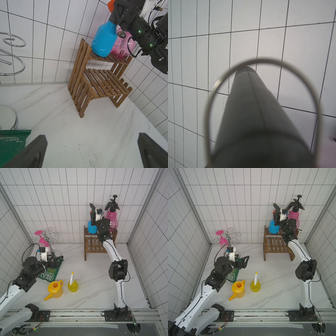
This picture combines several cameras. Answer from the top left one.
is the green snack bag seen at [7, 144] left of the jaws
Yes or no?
Yes
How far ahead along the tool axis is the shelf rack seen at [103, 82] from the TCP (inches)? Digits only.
15.4
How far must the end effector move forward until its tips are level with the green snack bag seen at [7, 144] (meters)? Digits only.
0.104
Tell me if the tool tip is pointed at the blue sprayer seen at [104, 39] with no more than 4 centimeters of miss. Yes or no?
No
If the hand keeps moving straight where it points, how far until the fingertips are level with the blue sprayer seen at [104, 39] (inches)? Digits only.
14.0
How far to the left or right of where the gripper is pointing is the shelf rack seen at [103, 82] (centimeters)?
right by 8.3
